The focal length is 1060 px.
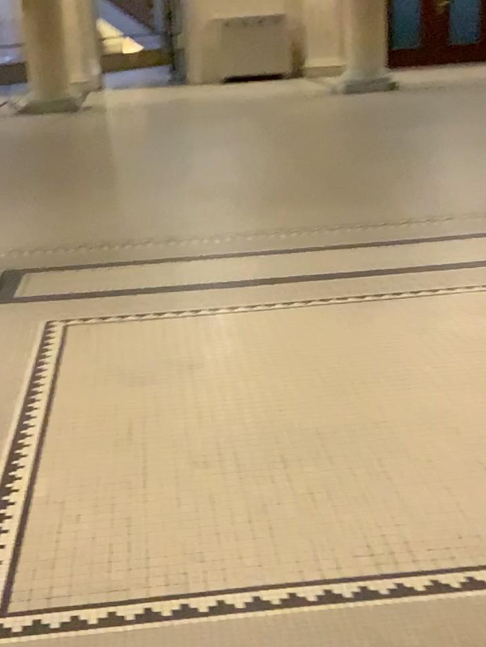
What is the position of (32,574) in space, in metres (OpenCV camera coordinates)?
(-0.50, 0.59, 2.47)

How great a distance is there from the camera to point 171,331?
4.29 meters

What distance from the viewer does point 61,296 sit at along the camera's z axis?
487cm

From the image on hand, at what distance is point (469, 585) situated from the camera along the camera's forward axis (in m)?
2.32

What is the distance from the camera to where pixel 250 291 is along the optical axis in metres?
4.83

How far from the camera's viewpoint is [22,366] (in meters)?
3.97

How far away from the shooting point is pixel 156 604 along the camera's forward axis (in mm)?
2314

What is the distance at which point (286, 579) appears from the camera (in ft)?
7.81

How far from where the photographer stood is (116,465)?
3.05 metres

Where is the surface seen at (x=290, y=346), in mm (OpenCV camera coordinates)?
(182, 88, 4028)

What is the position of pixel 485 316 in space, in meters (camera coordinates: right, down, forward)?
(0.98, -0.03, 4.29)

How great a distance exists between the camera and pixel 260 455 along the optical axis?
3061 millimetres
